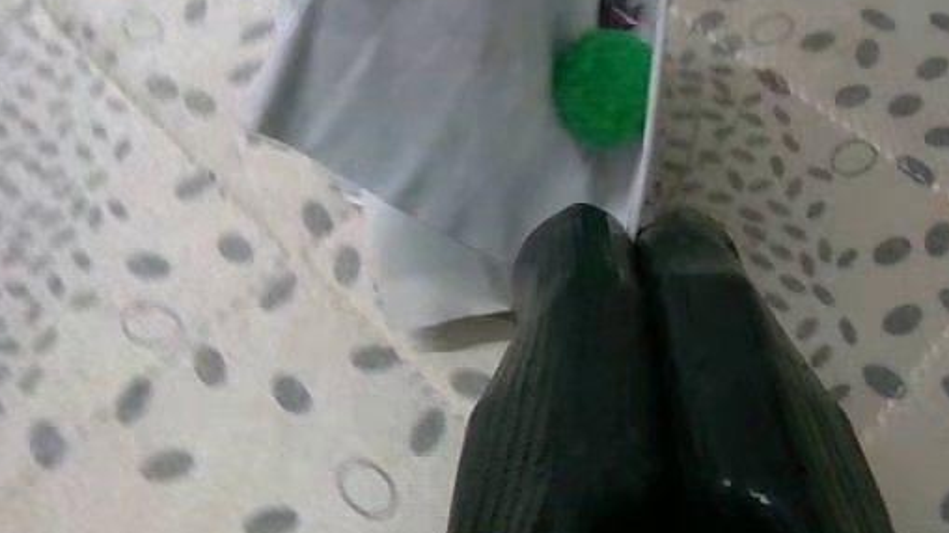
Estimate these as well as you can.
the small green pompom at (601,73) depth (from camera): 124 millimetres.
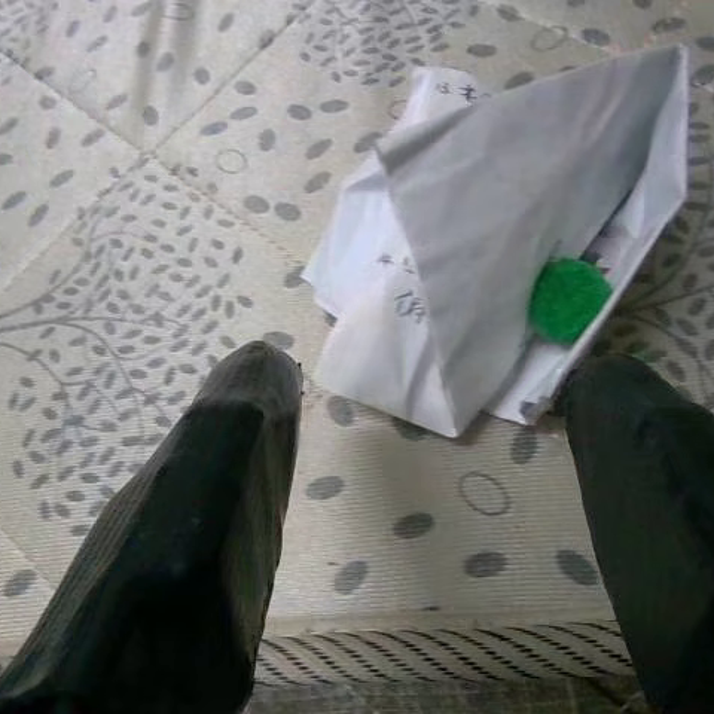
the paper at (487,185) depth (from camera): 111 millimetres.
